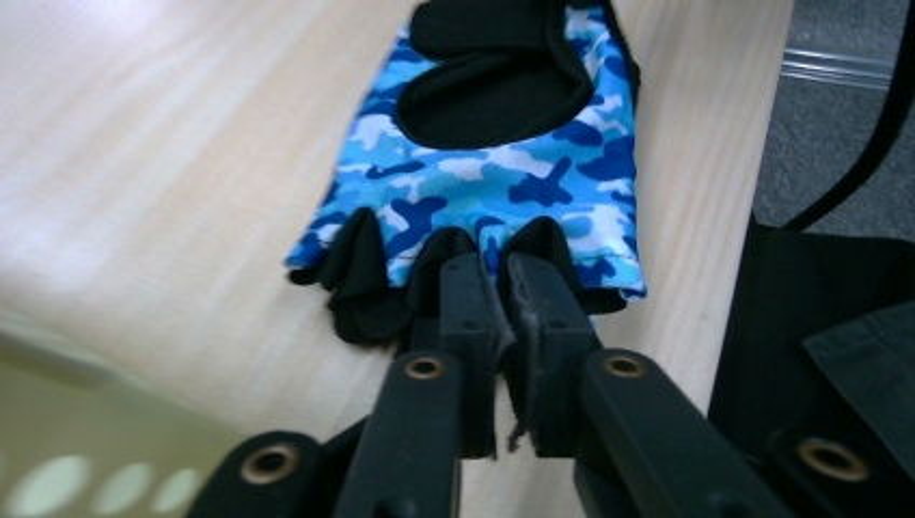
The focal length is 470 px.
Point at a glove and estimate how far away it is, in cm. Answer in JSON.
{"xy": [486, 167], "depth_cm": 12.6}
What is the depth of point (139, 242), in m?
0.163
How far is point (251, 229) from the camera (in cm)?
15.9
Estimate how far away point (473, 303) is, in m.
0.083
